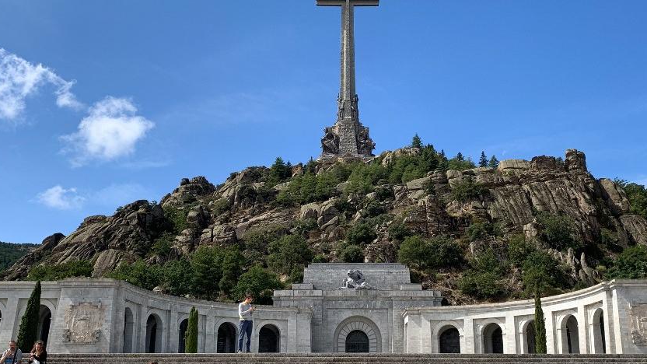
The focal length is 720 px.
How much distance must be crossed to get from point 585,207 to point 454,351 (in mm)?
39337

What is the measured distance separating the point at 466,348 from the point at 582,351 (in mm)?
8335

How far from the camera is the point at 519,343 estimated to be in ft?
138

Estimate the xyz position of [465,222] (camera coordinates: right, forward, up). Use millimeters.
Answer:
(15452, 77981, -4372)

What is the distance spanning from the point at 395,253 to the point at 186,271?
21447 millimetres

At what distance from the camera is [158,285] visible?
61952 millimetres

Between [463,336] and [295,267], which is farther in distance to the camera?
[295,267]

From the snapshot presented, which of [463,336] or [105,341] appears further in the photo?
[463,336]

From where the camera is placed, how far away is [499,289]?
63.1m

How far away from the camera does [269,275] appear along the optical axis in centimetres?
6071

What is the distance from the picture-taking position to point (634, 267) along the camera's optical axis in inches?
2544

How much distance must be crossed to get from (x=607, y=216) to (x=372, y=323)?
4201 cm

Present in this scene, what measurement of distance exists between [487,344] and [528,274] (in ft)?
60.4

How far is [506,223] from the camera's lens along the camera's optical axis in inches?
3008

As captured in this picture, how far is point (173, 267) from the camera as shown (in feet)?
208

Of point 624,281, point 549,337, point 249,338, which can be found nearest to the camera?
point 249,338

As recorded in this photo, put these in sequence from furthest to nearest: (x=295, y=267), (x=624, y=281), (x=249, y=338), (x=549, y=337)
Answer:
(x=295, y=267) → (x=549, y=337) → (x=624, y=281) → (x=249, y=338)

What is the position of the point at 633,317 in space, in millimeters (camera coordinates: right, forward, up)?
(14619, 33566, -6410)

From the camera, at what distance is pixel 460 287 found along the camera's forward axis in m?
64.0

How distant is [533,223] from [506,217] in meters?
4.37

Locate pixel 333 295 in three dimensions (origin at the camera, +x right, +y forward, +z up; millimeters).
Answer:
(662, 48481, -7654)

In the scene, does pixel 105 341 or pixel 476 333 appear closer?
pixel 105 341

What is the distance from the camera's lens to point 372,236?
75.9 metres
